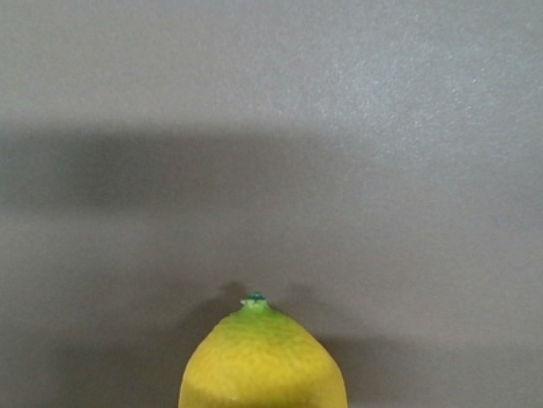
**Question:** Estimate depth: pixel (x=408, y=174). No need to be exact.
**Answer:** Pixel (x=408, y=174) sits about 20 centimeters away.

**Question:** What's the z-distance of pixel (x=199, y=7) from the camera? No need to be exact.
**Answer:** About 19 centimeters from the camera.

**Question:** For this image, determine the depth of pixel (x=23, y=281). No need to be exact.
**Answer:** Pixel (x=23, y=281) sits about 21 centimeters away.

